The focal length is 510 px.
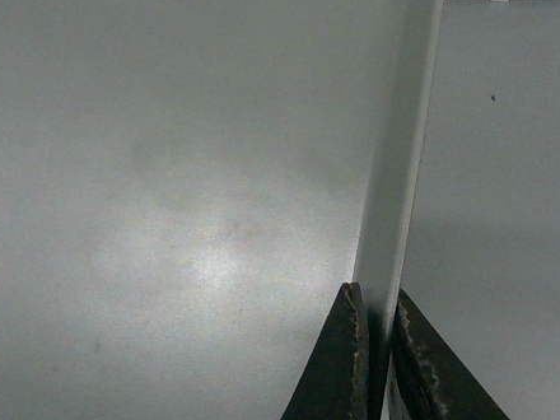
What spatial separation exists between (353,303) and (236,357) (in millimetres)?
34

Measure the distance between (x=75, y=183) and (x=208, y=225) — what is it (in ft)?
0.119

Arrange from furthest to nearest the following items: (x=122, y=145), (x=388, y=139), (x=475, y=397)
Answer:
(x=122, y=145), (x=388, y=139), (x=475, y=397)

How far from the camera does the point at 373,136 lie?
113 millimetres

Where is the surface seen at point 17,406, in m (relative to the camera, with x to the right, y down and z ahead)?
(-0.058, 0.043, 0.118)

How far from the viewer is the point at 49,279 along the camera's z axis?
0.403 ft

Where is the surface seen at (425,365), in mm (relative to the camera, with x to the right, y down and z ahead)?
(21, 23, 74)

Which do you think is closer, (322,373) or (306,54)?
(322,373)

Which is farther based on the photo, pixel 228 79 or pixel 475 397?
pixel 228 79

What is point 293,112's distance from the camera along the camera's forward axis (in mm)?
121

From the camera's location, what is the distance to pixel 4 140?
0.134 meters

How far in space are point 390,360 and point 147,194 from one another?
0.223 ft

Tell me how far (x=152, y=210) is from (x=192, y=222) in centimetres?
1.1

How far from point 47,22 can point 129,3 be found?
24 mm

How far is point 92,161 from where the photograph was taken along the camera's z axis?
0.127 meters

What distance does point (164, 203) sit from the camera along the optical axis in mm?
121

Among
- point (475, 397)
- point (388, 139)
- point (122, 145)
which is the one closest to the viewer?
point (475, 397)

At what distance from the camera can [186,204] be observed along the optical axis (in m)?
0.119

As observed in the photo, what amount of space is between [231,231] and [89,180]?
0.127ft

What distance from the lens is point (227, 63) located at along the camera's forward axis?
0.126m

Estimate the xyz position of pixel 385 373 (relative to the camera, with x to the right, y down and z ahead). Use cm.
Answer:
(1.8, 2.7, 8.5)

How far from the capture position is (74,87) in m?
0.133

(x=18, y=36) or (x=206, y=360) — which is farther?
(x=18, y=36)
